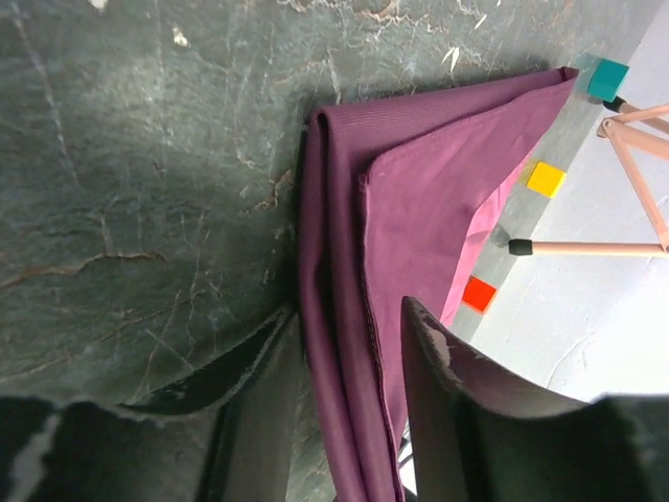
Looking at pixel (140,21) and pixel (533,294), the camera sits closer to pixel (140,21).
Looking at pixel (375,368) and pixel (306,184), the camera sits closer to pixel (306,184).
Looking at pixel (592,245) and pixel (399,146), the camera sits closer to pixel (399,146).
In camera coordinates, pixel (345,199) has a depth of 12 centimeters.
